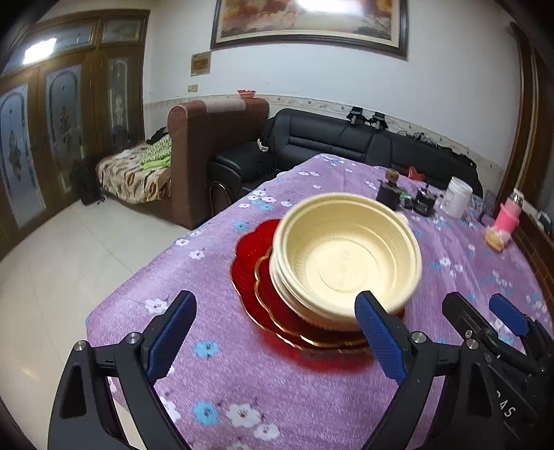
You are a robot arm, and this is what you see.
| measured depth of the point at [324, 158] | 0.709 m |
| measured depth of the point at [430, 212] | 0.456 m |
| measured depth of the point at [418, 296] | 0.250 m |
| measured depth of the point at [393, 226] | 0.209 m |
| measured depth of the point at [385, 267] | 0.216 m |
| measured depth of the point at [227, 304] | 0.221 m |
